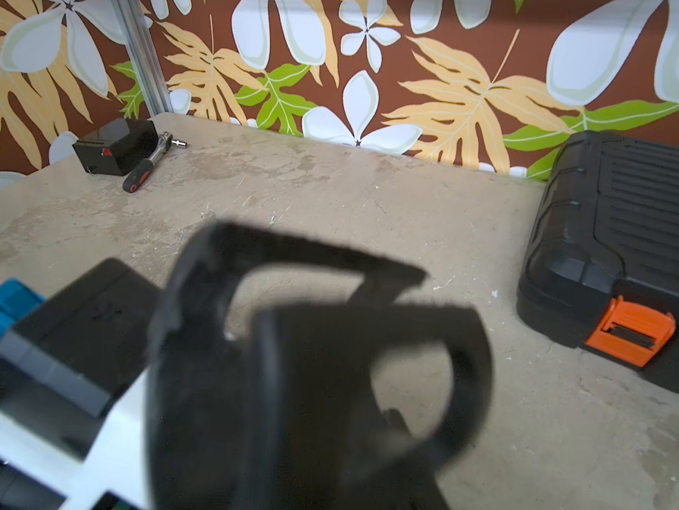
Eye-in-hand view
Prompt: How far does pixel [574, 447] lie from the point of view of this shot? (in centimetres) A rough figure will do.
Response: 23 cm.

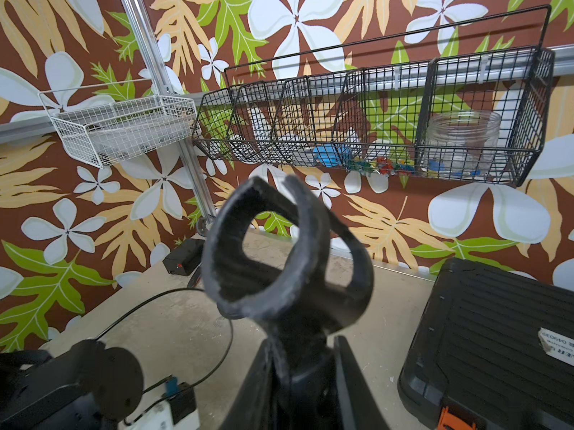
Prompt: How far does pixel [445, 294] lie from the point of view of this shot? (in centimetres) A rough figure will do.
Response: 39 cm.

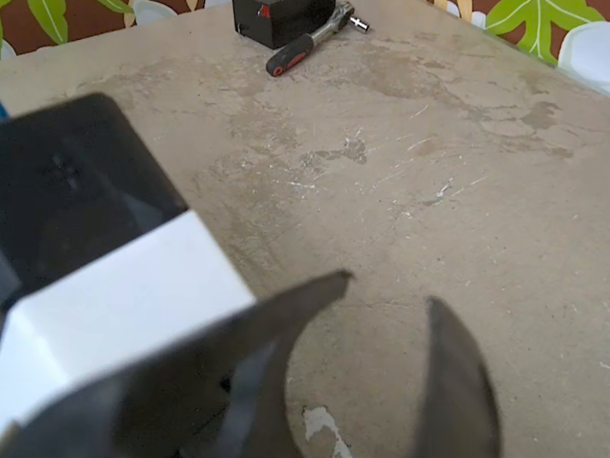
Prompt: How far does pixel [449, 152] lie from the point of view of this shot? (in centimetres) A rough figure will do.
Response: 43 cm.

